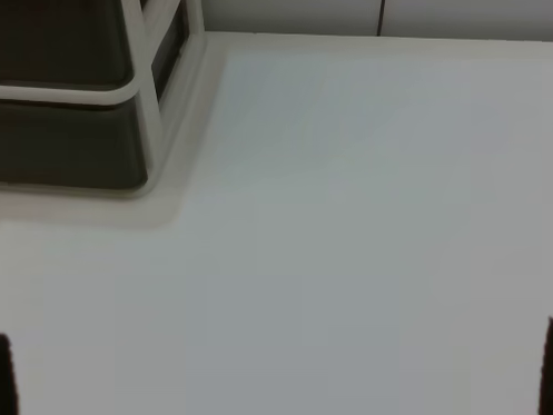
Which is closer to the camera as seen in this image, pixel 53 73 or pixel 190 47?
pixel 53 73

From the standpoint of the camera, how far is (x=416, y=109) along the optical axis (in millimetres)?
562

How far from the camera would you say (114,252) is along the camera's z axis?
0.460 metres

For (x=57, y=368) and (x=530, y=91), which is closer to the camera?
(x=57, y=368)

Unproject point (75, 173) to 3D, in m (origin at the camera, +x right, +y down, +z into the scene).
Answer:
(-0.139, -0.024, 0.466)

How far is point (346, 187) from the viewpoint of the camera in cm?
50.6

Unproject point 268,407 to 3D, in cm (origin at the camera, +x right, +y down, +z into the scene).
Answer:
(-0.5, 11.6, 39.8)

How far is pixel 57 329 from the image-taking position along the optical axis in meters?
0.421

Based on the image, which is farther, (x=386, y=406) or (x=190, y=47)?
(x=190, y=47)

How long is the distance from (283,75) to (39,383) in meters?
0.323

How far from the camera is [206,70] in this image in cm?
59.4

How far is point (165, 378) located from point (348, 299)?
127 millimetres

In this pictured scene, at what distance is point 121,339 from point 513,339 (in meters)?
0.243

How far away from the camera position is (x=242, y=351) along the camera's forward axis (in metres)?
0.420

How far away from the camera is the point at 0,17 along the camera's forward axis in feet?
1.253

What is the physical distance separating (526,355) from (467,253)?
7.9 centimetres

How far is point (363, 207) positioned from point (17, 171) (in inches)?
9.67

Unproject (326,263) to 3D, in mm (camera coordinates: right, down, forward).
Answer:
(34, 38, 463)

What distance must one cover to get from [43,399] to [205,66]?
322 millimetres

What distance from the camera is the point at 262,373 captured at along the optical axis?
1.348 ft

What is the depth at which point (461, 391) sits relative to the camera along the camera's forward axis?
40.9 centimetres
